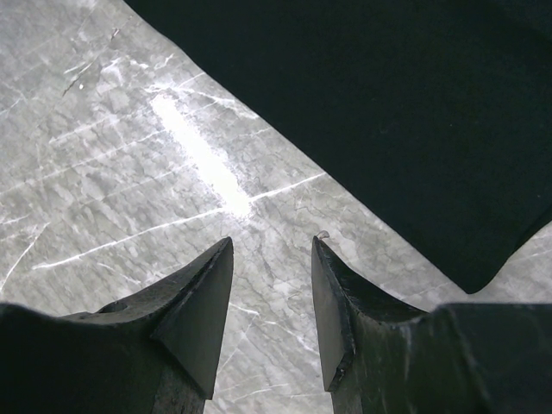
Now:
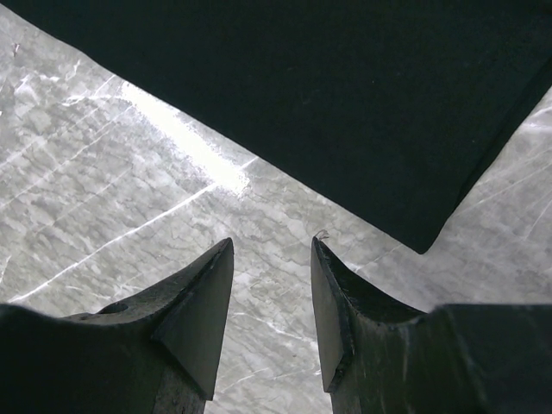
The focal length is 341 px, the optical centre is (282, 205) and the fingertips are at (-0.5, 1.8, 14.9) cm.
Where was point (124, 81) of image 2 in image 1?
[211, 80]
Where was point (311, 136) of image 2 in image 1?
[383, 163]
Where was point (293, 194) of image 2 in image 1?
[352, 214]
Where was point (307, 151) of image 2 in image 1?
[376, 176]
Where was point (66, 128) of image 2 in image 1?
[142, 112]
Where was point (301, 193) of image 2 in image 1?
[360, 215]
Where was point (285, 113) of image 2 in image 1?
[362, 138]
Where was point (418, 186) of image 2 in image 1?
[478, 227]
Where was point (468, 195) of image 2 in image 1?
[523, 246]
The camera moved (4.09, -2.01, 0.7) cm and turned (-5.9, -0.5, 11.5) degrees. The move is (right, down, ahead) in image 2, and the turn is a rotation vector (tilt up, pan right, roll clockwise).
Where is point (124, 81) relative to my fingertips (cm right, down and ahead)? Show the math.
Match in image 1: (211, 80)
Lens distortion: small
Without the rotation = (211, 80) rotated by (5.9, 0.5, -11.5) degrees = (183, 56)
Disparity in x = 183 - 124 = 59 px
Pixels from centre = 183 - 282 = -99 px
Depth = (focal length * move right - pixels from centre * move ahead) / disparity = (341 * 4.09 - (-99) * 0.7) / 59 = (1394.69 - (-69.3)) / 59 = 1463.99 / 59 = 24.8 cm
Right of the camera ≈ -11.6 cm
Down from the camera ≈ -9.1 cm
From the fingertips = (right, down, depth) - fingertips = (-11.6, -9.1, 24.8) - (-0.5, 1.8, 14.9) = (-11.1, -10.9, 9.9) cm
Would closing now pinch that exact spot? no
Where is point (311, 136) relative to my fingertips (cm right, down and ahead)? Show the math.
Match in image 1: (383, 163)
Lens distortion: small
Without the rotation = (383, 163) rotated by (5.9, 0.5, -11.5) degrees = (374, 107)
Disparity in x = 374 - 311 = 63 px
Pixels from centre = 374 - 282 = 92 px
Depth = (focal length * move right - pixels from centre * move ahead) / disparity = (341 * 4.09 - 92 * 0.7) / 63 = (1394.69 - 64.4) / 63 = 1330.29 / 63 = 21.1 cm
Right of the camera = (x - centre x) * depth / focal length = (311 - 282) * 21.1 / 341 = 1.8 cm
Down from the camera = (y - centre y) * depth / focal length = (136 - 205) * 21.1 / 341 = -4.3 cm
From the fingertips = (right, down, depth) - fingertips = (1.8, -4.3, 21.1) - (-0.5, 1.8, 14.9) = (2.3, -6.1, 6.2) cm
Would closing now pinch that exact spot? no
